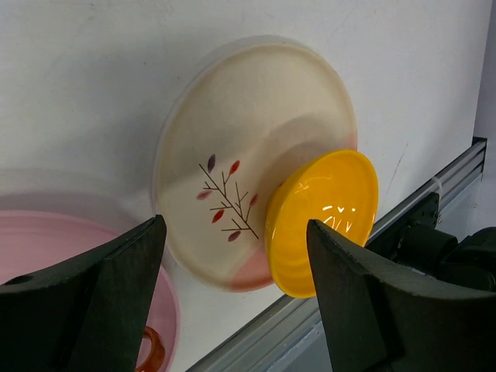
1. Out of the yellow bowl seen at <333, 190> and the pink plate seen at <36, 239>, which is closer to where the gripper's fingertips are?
the pink plate
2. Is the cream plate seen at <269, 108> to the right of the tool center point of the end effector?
yes
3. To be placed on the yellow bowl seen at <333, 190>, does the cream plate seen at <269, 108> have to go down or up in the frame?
down
